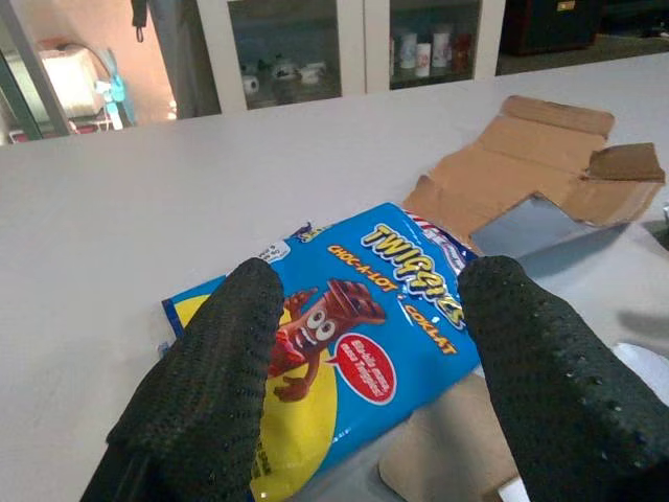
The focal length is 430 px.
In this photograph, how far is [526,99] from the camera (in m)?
0.378

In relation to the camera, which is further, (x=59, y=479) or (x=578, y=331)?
(x=59, y=479)

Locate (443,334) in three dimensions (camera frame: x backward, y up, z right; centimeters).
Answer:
(-17.1, -3.2, 4.1)

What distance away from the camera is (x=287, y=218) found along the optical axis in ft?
1.015

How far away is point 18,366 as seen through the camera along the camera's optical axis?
209mm

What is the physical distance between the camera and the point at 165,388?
0.205 ft

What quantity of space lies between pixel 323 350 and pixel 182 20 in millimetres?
1098

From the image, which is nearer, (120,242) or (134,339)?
(134,339)

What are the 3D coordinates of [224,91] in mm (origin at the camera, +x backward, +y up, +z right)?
(-971, 371, -268)

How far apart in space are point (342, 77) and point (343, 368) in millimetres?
1003

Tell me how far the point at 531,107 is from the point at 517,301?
355 millimetres

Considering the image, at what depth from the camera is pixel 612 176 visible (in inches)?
12.01

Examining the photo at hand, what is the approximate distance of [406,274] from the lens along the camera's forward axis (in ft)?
0.615

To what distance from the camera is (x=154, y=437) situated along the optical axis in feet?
0.187

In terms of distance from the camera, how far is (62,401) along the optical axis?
0.190 m

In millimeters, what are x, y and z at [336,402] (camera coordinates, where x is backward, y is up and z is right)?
(-147, -51, -2)

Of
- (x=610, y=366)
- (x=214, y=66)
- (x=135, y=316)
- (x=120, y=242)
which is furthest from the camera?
(x=214, y=66)

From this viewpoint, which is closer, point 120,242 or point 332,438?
point 332,438

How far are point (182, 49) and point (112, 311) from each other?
1.047m

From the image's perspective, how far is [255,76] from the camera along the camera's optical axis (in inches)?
40.71

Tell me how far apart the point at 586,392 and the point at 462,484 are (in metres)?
0.103

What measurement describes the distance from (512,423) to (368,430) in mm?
79

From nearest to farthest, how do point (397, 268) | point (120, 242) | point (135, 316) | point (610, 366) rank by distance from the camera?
point (610, 366) → point (397, 268) → point (135, 316) → point (120, 242)
